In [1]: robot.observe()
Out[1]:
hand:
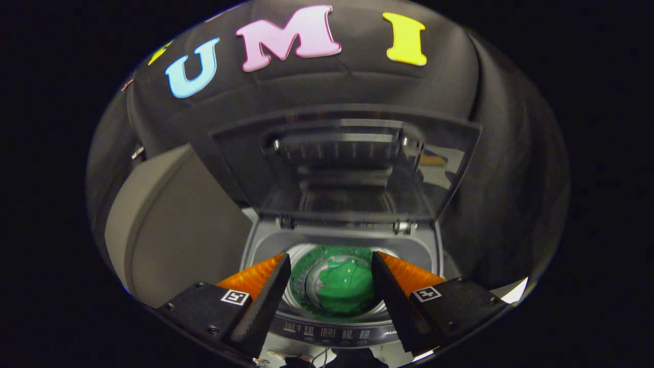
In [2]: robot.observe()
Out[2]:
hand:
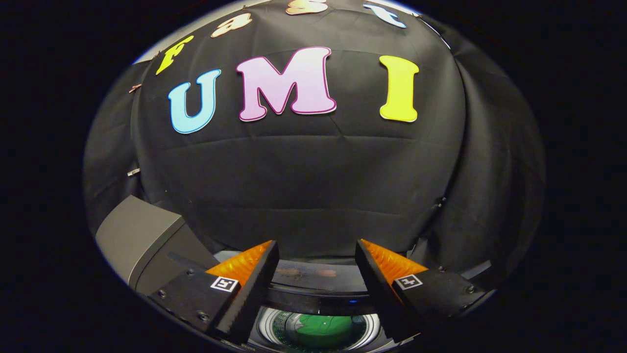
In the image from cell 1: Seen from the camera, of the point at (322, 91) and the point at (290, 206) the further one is the point at (322, 91).
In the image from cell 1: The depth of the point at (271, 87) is 463 millimeters.
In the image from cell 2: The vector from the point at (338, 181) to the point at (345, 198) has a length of 96 millimeters.
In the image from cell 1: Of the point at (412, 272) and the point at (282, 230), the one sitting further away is the point at (282, 230).
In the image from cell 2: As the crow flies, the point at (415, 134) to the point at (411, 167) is 162 millimeters.
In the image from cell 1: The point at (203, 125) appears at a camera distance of 536 millimeters.
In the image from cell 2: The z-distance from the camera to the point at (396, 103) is 462 millimeters.
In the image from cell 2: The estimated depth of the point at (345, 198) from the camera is 644 millimeters.
